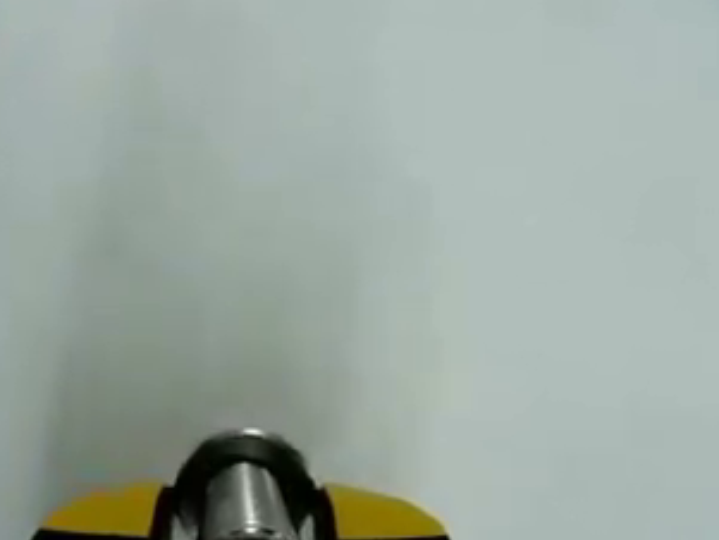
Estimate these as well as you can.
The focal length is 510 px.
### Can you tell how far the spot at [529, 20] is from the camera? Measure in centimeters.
roughly 19 cm

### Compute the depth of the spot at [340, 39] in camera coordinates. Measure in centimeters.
roughly 17 cm

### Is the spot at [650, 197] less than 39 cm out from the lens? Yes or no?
yes

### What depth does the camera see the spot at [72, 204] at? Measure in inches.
roughly 5 in

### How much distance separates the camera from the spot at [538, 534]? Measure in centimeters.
roughly 15 cm

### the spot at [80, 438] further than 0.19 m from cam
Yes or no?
no

